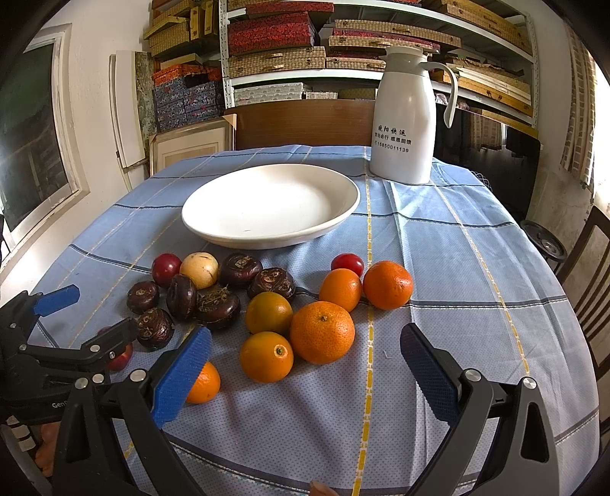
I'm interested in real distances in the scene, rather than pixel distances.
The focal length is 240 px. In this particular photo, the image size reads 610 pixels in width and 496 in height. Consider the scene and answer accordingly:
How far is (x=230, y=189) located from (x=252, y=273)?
0.23m

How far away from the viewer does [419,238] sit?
28.5 cm

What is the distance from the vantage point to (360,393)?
0.14 metres

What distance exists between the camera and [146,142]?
3.840ft

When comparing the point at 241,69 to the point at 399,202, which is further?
the point at 241,69

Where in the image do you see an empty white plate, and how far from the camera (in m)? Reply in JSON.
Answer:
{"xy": [271, 206], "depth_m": 0.347}

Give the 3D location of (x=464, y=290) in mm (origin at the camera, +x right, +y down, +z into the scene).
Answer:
(170, 32, 210)

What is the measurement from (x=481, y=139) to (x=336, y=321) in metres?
2.19

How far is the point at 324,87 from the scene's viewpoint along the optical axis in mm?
1059

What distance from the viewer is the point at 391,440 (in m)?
0.11

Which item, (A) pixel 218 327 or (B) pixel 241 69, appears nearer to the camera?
(A) pixel 218 327

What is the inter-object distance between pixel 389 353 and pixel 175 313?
186 mm

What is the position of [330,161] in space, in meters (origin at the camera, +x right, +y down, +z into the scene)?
(0.058, -0.246, 0.547)

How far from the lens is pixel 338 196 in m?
0.35

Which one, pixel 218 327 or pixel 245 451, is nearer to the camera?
pixel 245 451

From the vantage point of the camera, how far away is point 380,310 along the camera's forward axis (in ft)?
0.66

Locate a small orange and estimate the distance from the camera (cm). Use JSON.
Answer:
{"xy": [204, 384], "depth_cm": 12.7}

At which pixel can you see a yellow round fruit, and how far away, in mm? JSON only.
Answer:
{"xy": [199, 269], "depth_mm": 214}

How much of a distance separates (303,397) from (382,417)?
0.06 meters

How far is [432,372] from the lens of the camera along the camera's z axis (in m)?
0.07

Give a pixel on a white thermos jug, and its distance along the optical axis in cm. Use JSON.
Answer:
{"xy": [406, 118], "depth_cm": 35.9}
